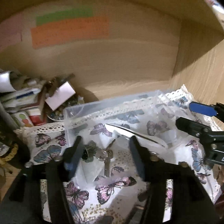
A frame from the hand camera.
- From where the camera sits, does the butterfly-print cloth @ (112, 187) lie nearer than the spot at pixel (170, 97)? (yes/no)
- Yes.
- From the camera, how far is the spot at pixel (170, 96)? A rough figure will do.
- About 375 mm.
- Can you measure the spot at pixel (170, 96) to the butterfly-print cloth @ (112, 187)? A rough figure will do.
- About 376 mm.
